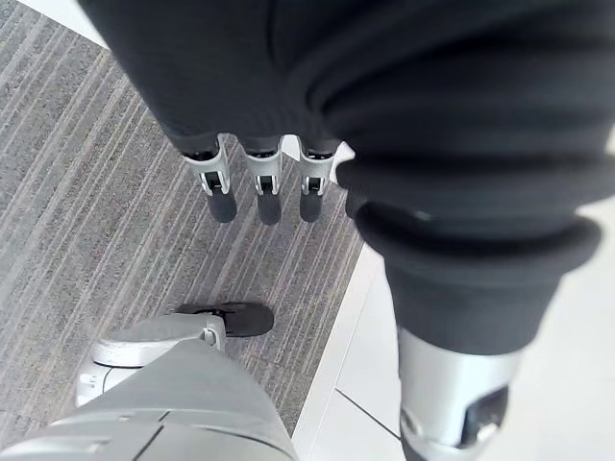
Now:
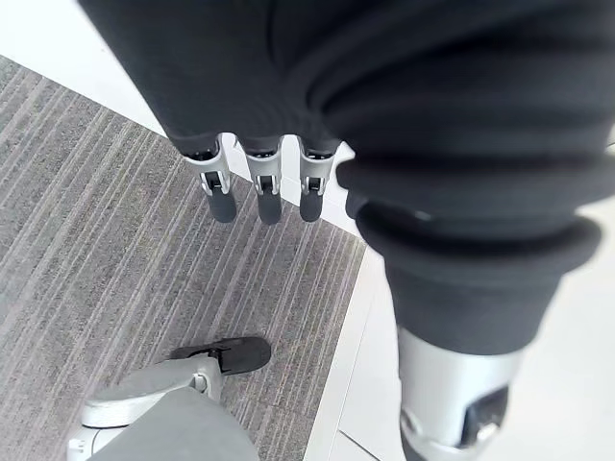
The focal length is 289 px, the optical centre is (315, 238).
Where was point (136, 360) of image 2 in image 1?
[142, 313]
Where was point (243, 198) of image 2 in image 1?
hidden
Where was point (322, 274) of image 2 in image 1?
[328, 238]
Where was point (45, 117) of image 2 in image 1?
[45, 59]
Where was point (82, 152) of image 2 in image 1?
[83, 98]
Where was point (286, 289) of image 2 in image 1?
[291, 252]
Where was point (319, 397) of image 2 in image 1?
[319, 358]
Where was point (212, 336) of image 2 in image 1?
[216, 295]
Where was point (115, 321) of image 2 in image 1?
[120, 274]
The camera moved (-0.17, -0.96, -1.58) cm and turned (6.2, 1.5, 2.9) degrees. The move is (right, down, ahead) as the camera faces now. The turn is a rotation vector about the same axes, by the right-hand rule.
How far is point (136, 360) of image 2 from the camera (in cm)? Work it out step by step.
Same point in image 1: (142, 313)
Lens distortion: small
With the camera's turn undone = (142, 313) rotated by (-6.2, -1.5, -2.9) degrees = (130, 359)
Parallax in x = 130 − 136 = -6 px, too small to triangulate
Depth by eye ≈ 51.8 cm
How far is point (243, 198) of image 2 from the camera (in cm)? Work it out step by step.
Same point in image 1: hidden, so can't triangulate
Depth by eye ≈ 63.1 cm
